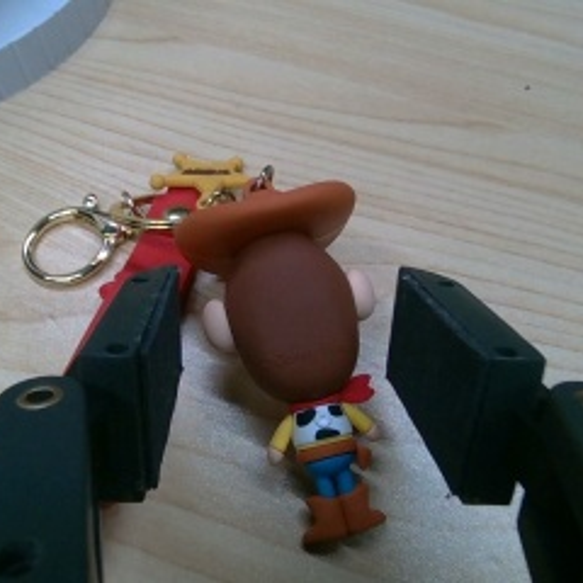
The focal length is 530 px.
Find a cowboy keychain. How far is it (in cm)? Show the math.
Position in the image: (290, 309)
Edge pixels: (255, 185), (364, 530)
Apparent size = √((364 − 255)² + (530 − 185)²) = 362 px
Physical size ≈ 7.0 cm
Distance from the camera = focal length × physical size / apparent size = 530 × 7.0 / 362 = 10.2 cm
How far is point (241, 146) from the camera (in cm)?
15.8
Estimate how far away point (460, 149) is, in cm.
15.8
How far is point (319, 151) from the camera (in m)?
0.157
